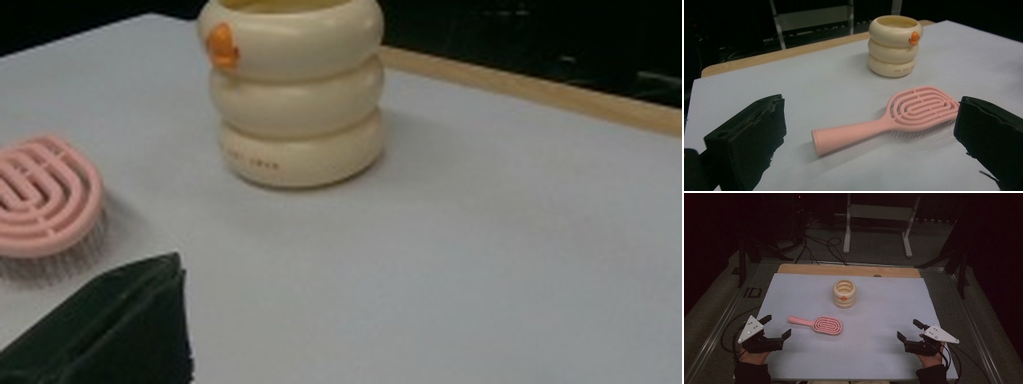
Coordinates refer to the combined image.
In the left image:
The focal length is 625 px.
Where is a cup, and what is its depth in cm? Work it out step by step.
Position in the image: (296, 81)
Edges: (210, 83), (382, 83)
Apparent size = 382 - 210 = 172 px
Physical size: about 9.4 cm
Distance from the camera = focal length * physical size / apparent size = 625 * 9.4 / 172 = 34.2 cm
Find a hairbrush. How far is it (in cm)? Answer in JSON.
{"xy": [4, 182], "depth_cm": 31.6}
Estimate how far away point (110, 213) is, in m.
0.350
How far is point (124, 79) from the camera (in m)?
0.522
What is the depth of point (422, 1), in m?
1.651
